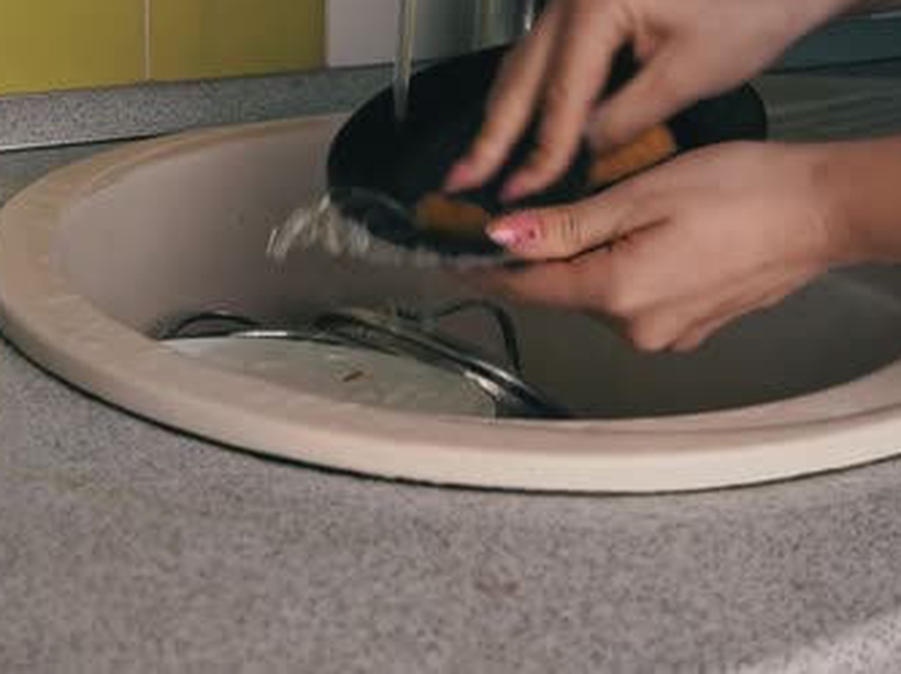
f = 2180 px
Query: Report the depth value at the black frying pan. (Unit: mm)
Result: 1052 millimeters
